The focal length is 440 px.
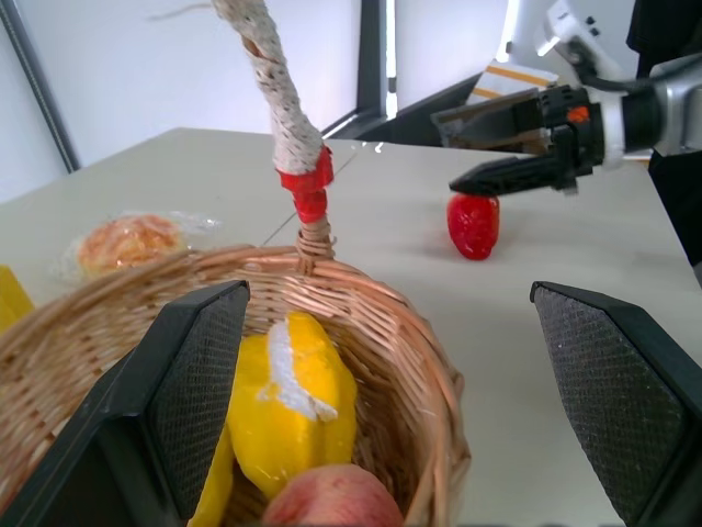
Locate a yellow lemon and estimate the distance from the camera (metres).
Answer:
(295, 407), 0.196 metres

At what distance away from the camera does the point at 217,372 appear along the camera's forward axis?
0.082 metres

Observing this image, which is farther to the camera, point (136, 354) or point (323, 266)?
point (323, 266)

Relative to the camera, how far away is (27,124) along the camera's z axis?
2.625 ft

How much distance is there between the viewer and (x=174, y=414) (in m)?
0.065

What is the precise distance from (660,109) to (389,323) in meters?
0.219

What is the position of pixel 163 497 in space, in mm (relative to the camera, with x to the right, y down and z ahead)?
(-28, 35, 65)

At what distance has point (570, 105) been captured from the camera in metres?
0.278

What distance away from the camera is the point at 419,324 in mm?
183

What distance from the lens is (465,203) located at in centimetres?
36.4

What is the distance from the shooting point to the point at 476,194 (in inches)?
13.01

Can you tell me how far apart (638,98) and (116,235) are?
1.411ft

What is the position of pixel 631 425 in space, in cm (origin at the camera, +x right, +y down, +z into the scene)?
(4.4, 2.5, 6.8)

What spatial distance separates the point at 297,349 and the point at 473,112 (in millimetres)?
227

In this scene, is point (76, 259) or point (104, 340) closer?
point (104, 340)

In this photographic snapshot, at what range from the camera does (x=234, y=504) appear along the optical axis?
21.1 cm

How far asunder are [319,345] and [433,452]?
0.090 m

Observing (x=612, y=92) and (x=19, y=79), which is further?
(x=19, y=79)

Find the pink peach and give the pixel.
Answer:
(335, 501)
